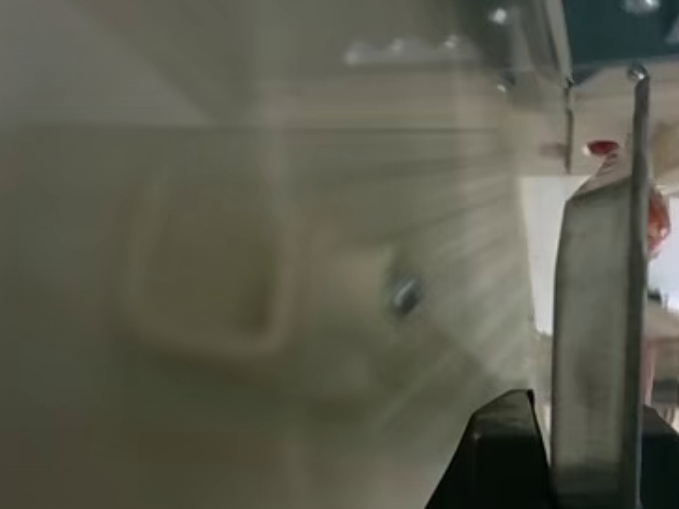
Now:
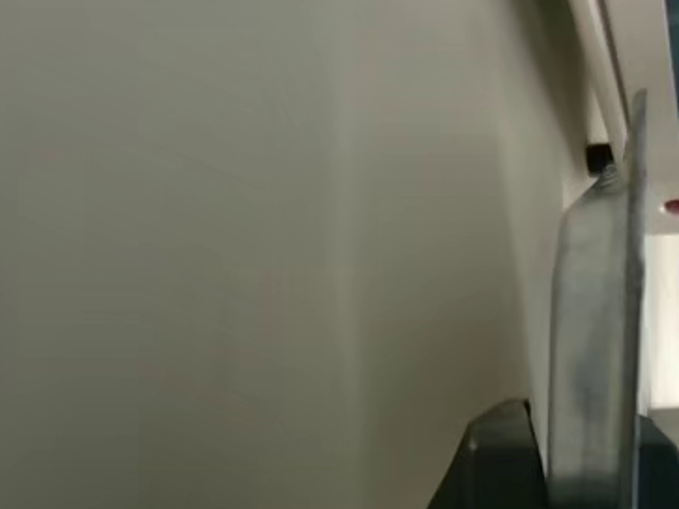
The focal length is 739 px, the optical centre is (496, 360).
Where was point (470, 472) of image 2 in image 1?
on the gripper
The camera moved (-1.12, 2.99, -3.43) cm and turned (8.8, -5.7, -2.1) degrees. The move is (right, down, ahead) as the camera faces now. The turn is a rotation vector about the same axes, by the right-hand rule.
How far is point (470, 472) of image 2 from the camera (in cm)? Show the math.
Same point in image 1: it moves with the camera, so can't triangulate
Depth ≈ 7.1 cm
